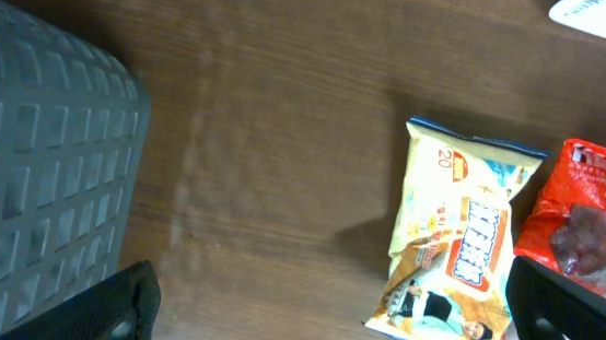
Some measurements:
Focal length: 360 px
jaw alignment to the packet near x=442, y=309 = right 3.7 in, down 7.5 in
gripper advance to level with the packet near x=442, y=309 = 5.9 in
